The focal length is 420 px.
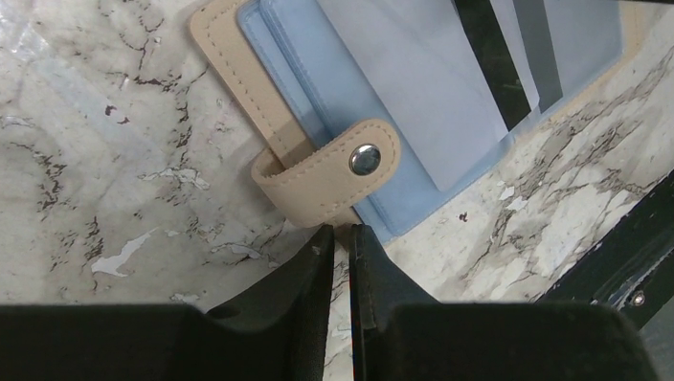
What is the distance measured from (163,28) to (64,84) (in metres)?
0.03

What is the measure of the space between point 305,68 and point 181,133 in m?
0.04

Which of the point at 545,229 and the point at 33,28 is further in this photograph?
the point at 545,229

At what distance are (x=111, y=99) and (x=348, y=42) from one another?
0.06 meters

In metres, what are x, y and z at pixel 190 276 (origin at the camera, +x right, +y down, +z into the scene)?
(-0.047, 0.028, 0.138)

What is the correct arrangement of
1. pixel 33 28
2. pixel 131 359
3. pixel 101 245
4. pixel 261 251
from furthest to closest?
1. pixel 261 251
2. pixel 101 245
3. pixel 33 28
4. pixel 131 359

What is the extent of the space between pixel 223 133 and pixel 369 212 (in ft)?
0.18

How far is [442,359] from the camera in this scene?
0.03 m

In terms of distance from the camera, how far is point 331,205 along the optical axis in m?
0.12

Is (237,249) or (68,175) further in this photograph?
(237,249)

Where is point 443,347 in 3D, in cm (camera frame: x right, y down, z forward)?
(0.8, 1.2, 3.2)

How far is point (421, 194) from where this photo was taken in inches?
5.78

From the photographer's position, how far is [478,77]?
139 millimetres

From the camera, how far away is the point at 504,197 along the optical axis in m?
0.18

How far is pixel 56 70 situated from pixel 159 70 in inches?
0.89

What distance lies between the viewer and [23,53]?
9.8 cm

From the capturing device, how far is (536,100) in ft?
0.51

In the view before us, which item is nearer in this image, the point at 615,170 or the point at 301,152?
the point at 301,152

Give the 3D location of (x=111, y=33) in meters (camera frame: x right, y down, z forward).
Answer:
(-0.055, -0.038, 0.103)

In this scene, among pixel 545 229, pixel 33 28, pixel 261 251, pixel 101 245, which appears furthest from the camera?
pixel 545 229

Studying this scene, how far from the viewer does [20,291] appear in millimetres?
119

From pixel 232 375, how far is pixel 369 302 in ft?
0.12

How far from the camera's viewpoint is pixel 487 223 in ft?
0.61
